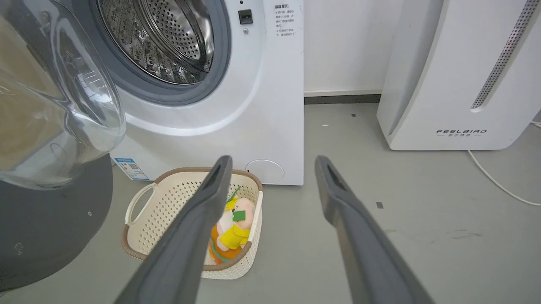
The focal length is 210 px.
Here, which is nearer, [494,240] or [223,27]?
[223,27]

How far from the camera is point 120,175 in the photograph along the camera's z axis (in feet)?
2.655

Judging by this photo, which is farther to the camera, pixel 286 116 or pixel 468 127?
pixel 468 127

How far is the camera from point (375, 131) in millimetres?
816

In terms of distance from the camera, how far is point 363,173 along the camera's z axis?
2.226 feet

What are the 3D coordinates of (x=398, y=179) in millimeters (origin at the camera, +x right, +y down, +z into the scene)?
(401, 92, 644)

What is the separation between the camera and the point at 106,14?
0.465m

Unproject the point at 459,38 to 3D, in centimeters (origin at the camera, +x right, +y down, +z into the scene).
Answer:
(41.6, -24.5, 43.8)

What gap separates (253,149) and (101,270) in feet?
1.715

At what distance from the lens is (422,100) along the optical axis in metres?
0.559

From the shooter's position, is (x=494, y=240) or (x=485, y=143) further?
(x=485, y=143)

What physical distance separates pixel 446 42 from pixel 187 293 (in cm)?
63.7

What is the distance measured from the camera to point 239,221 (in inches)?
18.08

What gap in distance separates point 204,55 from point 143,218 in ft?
1.959

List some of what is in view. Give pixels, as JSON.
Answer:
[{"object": "door", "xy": [42, 224]}]

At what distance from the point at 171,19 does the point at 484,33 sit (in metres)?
0.868

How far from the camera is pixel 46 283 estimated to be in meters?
0.522

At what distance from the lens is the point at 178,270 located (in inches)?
2.33
